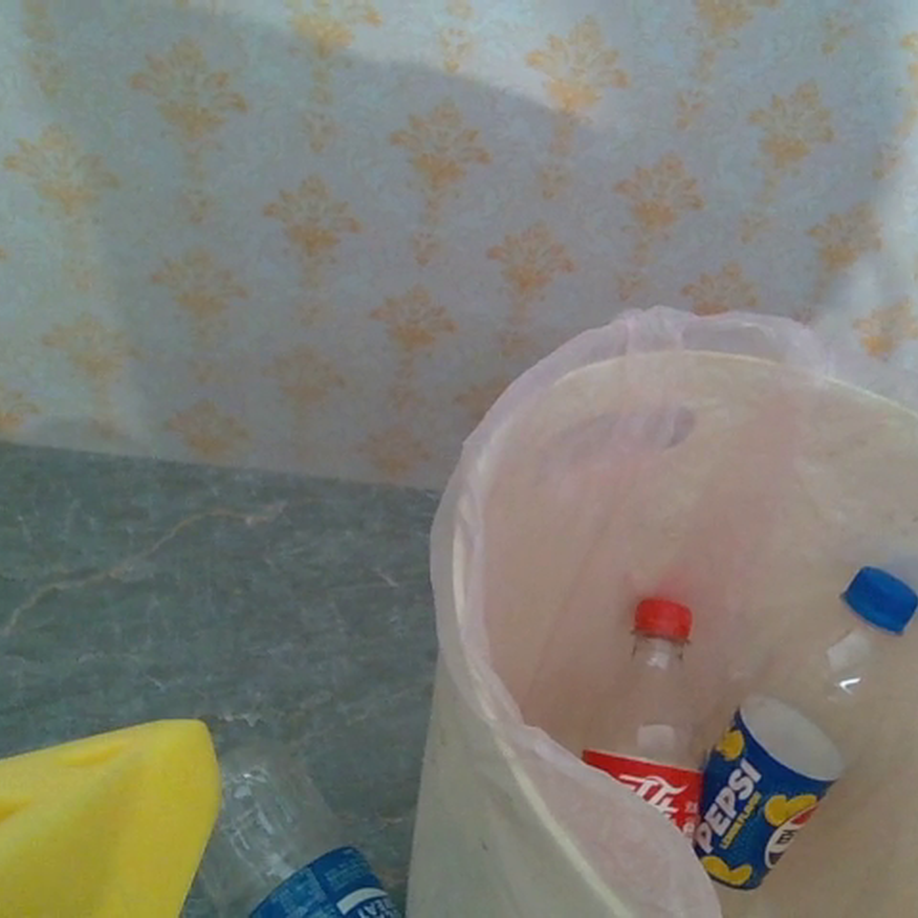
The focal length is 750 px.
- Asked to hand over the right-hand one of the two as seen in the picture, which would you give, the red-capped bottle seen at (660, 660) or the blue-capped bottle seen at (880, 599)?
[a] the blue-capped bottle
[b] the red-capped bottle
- a
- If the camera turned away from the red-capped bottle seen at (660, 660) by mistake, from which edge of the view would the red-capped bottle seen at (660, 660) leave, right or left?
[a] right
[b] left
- a
